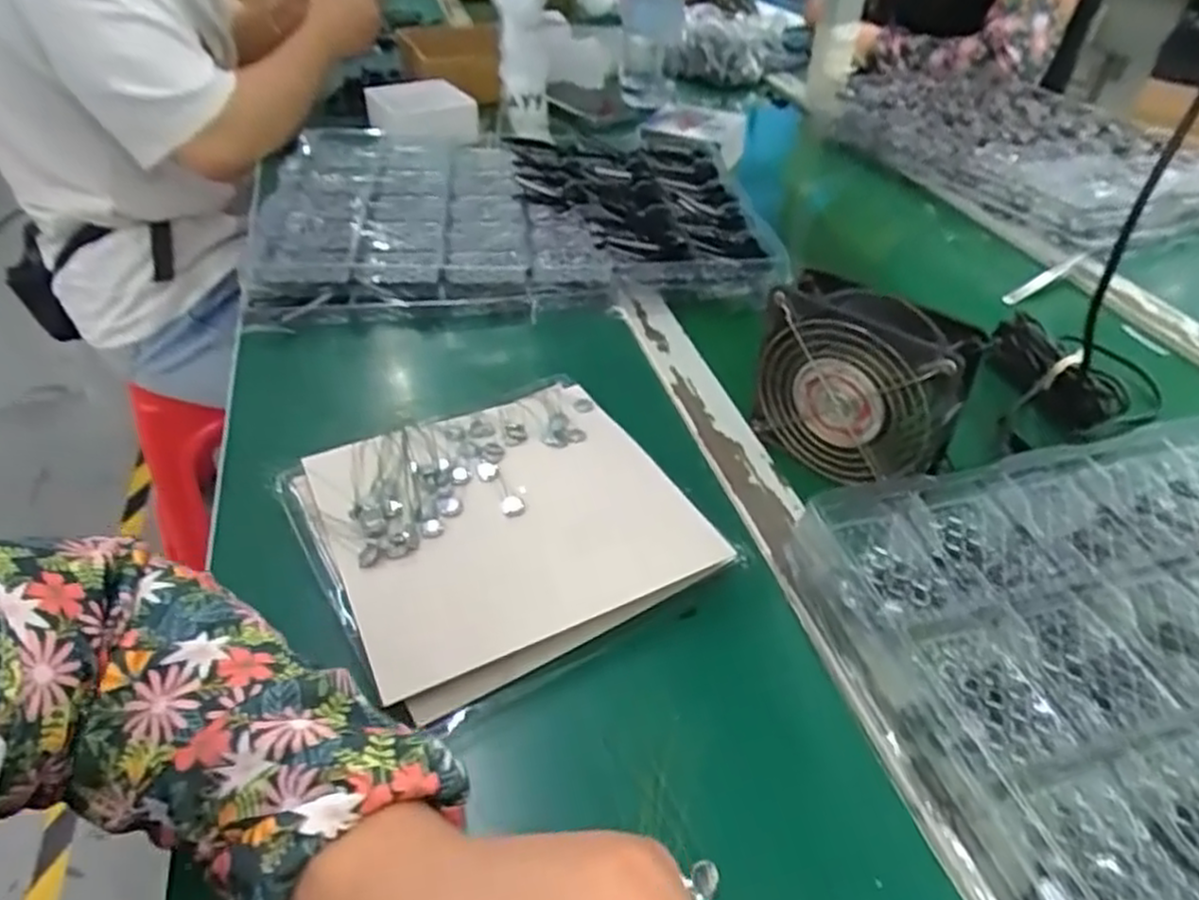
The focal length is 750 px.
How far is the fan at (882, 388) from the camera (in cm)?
46.6
